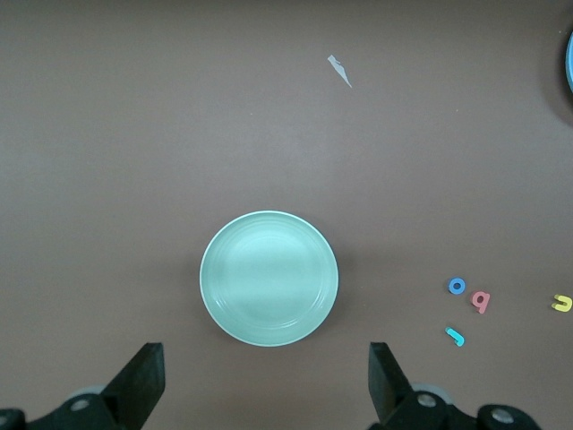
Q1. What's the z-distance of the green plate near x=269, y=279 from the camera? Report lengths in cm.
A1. 51.6 cm

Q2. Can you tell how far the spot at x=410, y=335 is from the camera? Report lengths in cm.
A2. 53.0 cm

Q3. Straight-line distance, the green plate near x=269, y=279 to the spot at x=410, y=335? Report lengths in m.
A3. 0.234 m

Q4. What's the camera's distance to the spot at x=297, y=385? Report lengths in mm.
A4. 533 mm

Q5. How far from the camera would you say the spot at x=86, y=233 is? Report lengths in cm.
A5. 51.1 cm

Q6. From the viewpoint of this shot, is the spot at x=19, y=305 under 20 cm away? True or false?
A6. false

